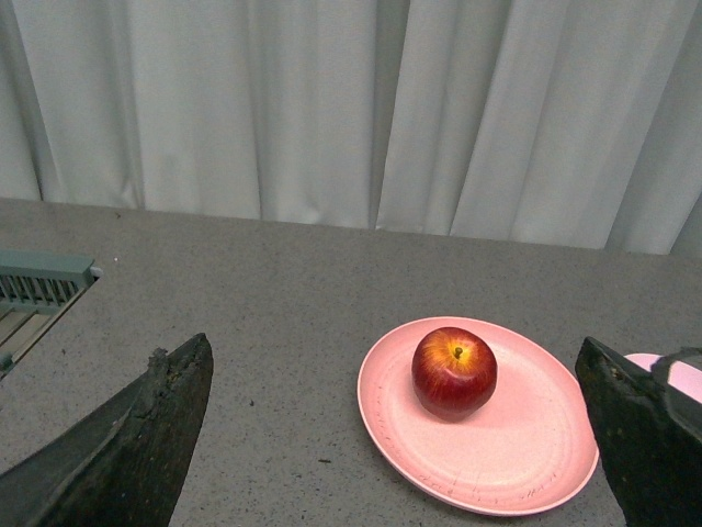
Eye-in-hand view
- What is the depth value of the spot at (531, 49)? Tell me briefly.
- 580mm from the camera.
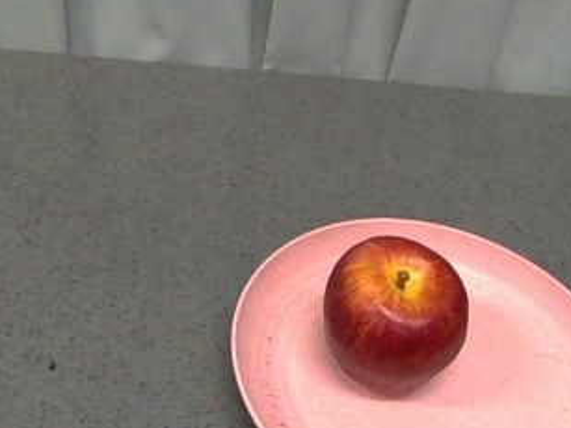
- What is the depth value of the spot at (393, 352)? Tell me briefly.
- 403mm from the camera.
